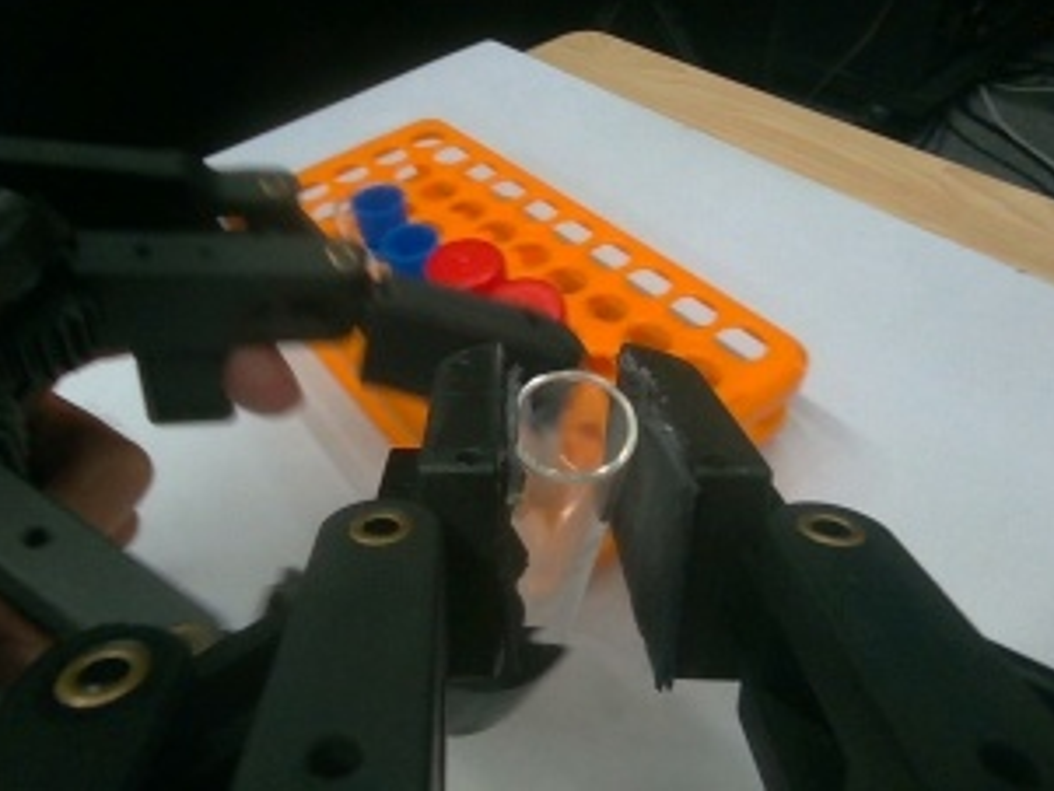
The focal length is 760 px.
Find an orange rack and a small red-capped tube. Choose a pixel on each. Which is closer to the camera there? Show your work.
Orange rack: pixel (639, 302), depth ≈ 28.1 cm
Small red-capped tube: pixel (467, 264), depth ≈ 19.1 cm
Depths: 19.1 < 28.1
Closer to the camera: small red-capped tube
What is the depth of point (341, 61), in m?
1.11
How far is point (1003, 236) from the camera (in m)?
0.39
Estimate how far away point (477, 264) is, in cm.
19.0
